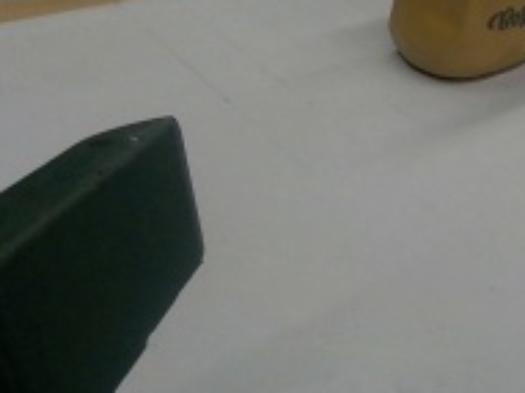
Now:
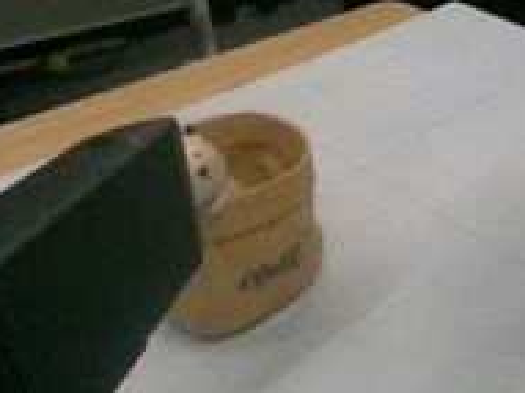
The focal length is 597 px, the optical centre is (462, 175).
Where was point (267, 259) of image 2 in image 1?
[511, 5]
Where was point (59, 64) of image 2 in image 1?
hidden
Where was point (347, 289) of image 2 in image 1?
out of view
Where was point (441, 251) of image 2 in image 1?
out of view
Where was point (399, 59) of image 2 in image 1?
out of view
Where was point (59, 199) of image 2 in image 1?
on the gripper
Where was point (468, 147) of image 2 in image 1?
out of view
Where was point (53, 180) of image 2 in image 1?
on the gripper
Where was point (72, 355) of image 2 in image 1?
on the gripper
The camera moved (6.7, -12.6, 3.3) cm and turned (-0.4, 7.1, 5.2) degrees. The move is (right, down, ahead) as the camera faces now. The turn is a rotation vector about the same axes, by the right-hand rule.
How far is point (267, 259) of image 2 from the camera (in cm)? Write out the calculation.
Same point in image 1: (511, 5)
Lens distortion: small
With the camera's turn undone = (511, 5) rotated by (0.4, -7.1, -5.2) degrees = (421, 0)
Parallax in y = 0 − 259 = -259 px
Pixels from centre = 0 − 175 = -175 px
Depth = (focal length × move down − pixels from centre × move ahead) / parallax = (597 × (-12.6) − (-175) × 3.3) / (-259) = (-7522.2 − (-577.5)) / (-259) = -6944.7 / (-259) = 26.8 cm
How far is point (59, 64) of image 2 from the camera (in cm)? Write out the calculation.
Same point in image 1: hidden, so can't triangulate
Depth ≈ 175.6 cm
